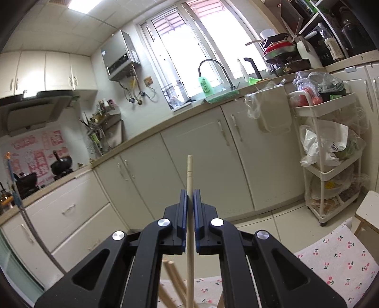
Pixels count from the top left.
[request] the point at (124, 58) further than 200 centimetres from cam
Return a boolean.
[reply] False
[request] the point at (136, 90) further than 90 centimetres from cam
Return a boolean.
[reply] True
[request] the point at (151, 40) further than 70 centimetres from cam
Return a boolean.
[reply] True
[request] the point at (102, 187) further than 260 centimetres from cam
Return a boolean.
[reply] False
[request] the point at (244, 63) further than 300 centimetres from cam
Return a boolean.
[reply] False
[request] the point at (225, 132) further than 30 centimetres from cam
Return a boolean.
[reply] True
